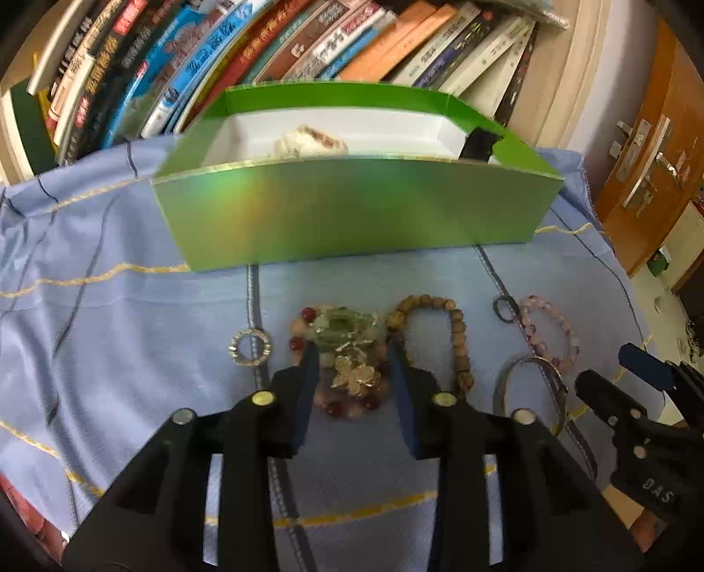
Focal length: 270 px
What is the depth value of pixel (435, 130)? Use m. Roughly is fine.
0.31 m.
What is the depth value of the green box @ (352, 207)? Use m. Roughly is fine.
0.14 m.
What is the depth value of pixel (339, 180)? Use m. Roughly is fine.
0.13 m.
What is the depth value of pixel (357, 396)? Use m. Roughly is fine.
0.12 m.
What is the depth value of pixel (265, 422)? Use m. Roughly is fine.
0.07 m.
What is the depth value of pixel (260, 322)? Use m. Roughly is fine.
0.14 m.
